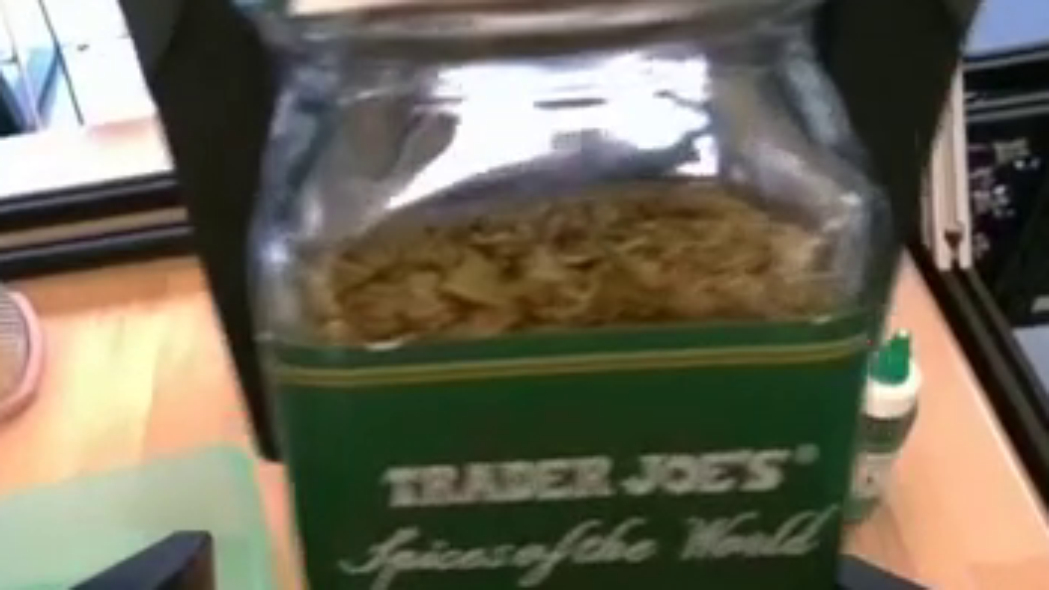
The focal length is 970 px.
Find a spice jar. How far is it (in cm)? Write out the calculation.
Pixel: (573, 248)
Endpoints: (279, 417), (862, 369)
Size in the image = sqrt((862 - 279)^2 + (417 - 369)^2) = 585 px
Actual size: about 3.9 cm
Depth = focal length * actual size / size in the image = 970 * 3.9 / 585 = 6.5 cm
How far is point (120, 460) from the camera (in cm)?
57.4
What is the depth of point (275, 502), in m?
0.54
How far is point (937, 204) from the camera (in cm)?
56.6
